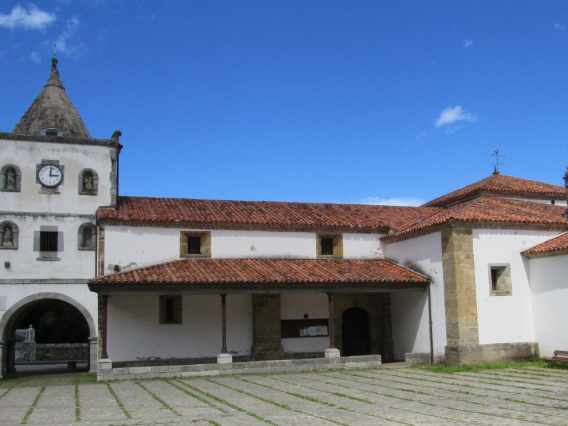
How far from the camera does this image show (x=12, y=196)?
71.2 feet

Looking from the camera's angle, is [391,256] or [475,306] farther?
[391,256]

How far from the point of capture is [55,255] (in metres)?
21.5

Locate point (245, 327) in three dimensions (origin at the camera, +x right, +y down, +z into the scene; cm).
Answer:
(-135, 410, 2091)

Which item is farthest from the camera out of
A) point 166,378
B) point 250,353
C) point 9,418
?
point 250,353

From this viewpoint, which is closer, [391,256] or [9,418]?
[9,418]

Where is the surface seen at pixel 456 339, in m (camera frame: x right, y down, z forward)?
(5.31, 3.90, 17.83)

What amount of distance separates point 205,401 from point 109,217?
10109 mm

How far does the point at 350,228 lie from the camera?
22836mm

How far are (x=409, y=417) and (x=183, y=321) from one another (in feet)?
39.9

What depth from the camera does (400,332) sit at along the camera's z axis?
21.4 meters

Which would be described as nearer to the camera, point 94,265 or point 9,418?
point 9,418

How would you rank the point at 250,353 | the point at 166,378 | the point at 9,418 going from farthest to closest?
the point at 250,353
the point at 166,378
the point at 9,418

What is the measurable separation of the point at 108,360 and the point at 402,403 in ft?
33.1

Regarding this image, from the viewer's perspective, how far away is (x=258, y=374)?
59.0 feet

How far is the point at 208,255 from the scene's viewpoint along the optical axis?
21305 mm

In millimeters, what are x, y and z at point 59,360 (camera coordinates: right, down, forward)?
(-12821, 8466, 33999)

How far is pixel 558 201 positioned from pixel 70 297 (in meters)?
19.9

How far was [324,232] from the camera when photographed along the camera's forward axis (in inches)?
894

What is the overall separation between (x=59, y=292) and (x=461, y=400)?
601 inches

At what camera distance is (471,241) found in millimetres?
18342

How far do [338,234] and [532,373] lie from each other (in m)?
9.22

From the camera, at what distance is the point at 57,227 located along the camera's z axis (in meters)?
21.8
